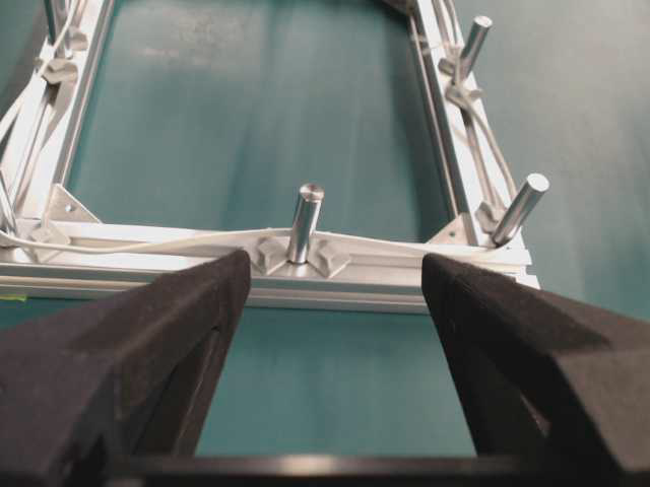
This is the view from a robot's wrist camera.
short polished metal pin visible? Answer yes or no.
yes
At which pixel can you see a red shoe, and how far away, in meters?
I can't see the red shoe here.
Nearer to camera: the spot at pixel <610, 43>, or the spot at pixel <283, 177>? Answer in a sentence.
Of the spot at pixel <610, 43> and the spot at pixel <283, 177>, the lower depth value goes to the spot at pixel <283, 177>.
